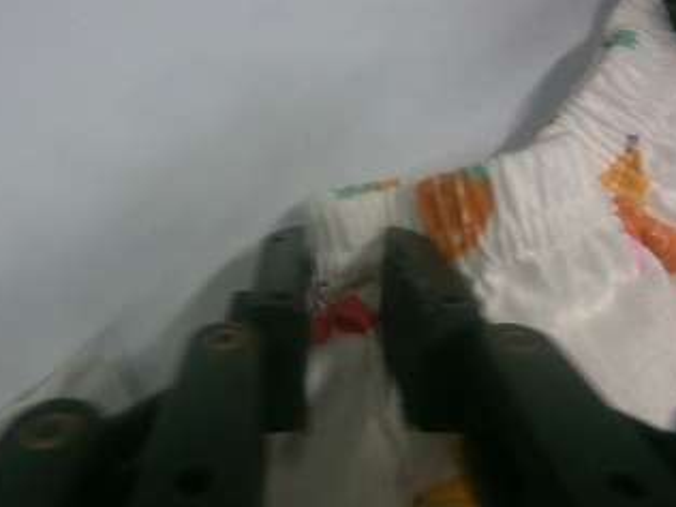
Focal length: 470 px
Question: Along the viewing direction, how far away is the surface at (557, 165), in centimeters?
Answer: I'd say 9.8 centimetres.

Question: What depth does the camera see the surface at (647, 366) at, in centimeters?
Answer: 9.2 centimetres from the camera.

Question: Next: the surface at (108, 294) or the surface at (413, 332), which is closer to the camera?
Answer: That would be the surface at (413, 332).

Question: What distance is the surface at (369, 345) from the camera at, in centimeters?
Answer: About 8.8 centimetres from the camera.

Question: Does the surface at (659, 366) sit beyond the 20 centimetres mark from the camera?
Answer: No.

